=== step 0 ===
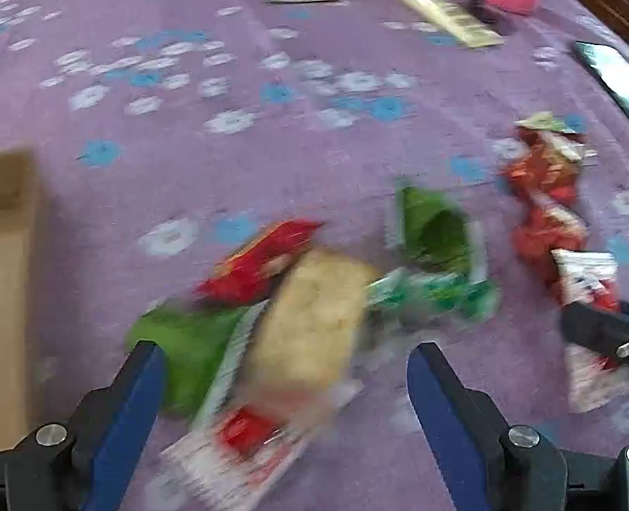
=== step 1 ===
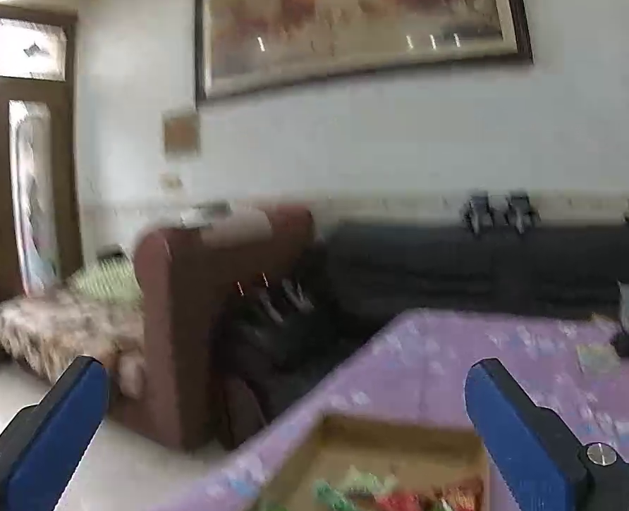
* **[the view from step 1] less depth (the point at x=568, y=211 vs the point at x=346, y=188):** The point at x=568, y=211.
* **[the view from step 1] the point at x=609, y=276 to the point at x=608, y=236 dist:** 17.1 cm.
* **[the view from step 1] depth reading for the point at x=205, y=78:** 241.8 cm.
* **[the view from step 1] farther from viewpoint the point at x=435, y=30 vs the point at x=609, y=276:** The point at x=435, y=30.
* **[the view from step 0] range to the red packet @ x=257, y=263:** 17.9 cm.
